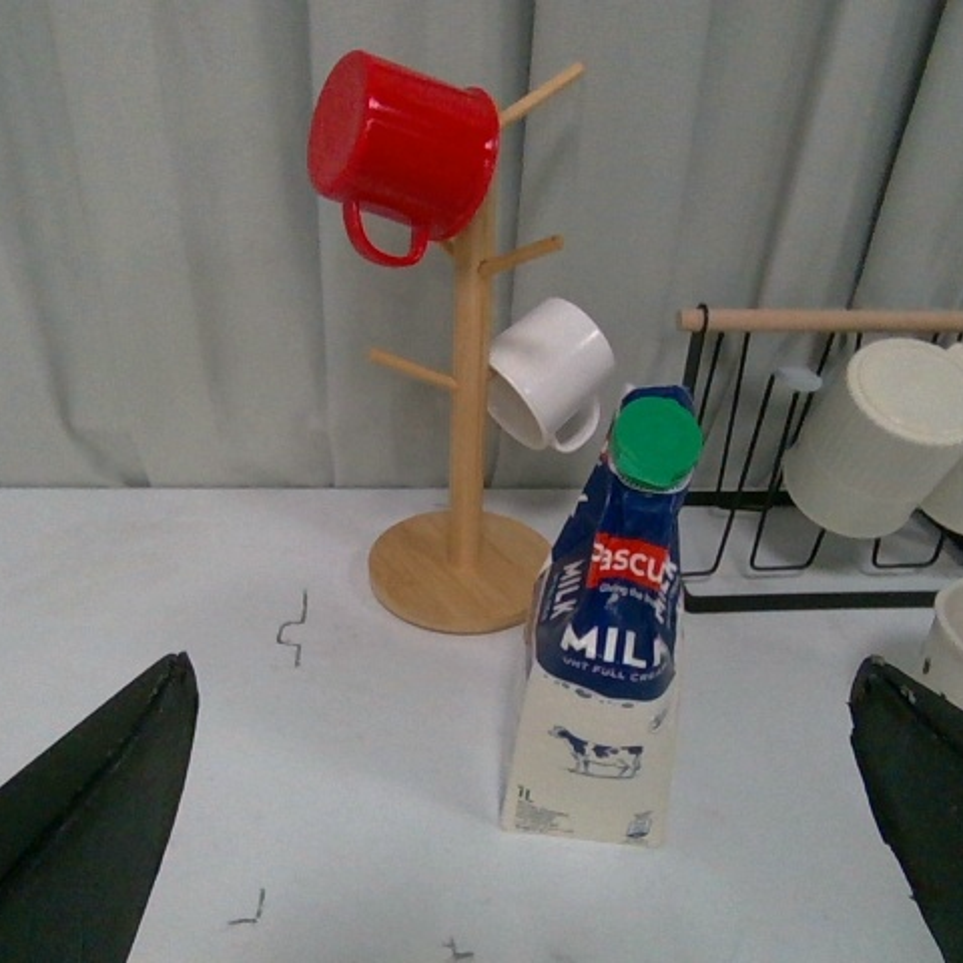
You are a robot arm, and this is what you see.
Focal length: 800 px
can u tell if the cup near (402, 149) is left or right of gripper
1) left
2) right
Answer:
1)
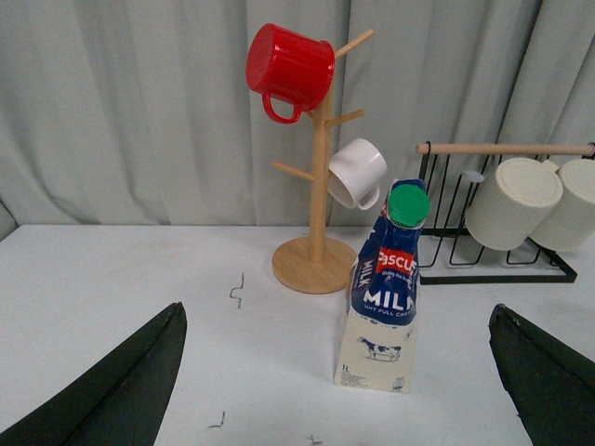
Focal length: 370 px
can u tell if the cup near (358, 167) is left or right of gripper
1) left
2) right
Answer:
2)
